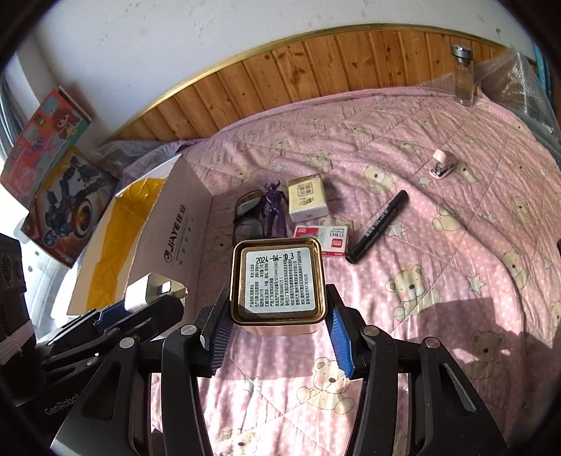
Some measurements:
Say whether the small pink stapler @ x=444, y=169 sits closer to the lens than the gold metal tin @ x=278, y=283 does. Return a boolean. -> False
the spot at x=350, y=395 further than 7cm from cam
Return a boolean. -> True
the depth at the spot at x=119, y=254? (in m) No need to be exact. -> 0.39m
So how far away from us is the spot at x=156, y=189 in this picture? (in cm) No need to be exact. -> 41cm
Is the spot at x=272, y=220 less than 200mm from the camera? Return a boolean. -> False
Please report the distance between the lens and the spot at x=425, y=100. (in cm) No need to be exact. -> 41cm
